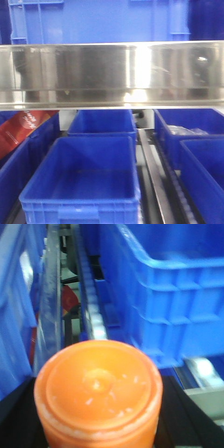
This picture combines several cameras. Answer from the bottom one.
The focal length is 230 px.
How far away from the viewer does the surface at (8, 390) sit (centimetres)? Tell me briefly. Depth: 28.6 cm.
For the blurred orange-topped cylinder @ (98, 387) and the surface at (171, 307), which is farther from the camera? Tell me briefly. The surface at (171, 307).
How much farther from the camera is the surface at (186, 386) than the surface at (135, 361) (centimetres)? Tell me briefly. The surface at (186, 386) is farther by 27.6 cm.
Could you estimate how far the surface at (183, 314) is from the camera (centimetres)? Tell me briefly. I'd estimate 29.7 cm.
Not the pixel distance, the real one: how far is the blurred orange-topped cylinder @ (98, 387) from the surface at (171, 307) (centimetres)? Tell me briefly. I'd say 22.0 cm.
